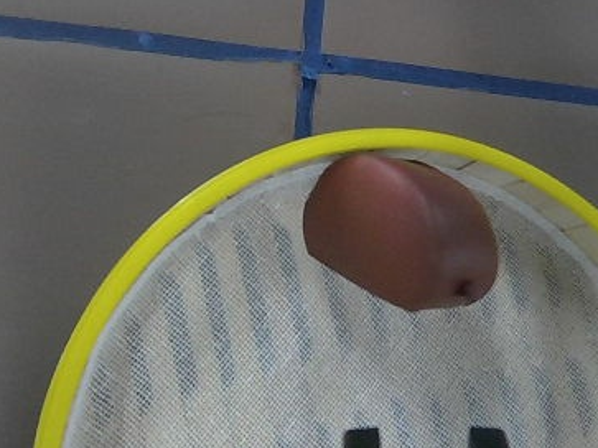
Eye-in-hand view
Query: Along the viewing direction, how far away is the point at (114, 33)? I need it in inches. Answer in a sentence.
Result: The range from the camera to the point at (114, 33) is 14.2 inches.
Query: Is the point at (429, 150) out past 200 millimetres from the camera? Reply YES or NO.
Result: YES
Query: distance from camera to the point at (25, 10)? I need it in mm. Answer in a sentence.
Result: From where the picture was taken, the point at (25, 10) is about 355 millimetres away.
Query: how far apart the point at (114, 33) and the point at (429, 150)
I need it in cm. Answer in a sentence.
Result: distance from the point at (114, 33) to the point at (429, 150) is roughly 16.9 centimetres
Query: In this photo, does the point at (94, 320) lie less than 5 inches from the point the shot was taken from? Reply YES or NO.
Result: NO
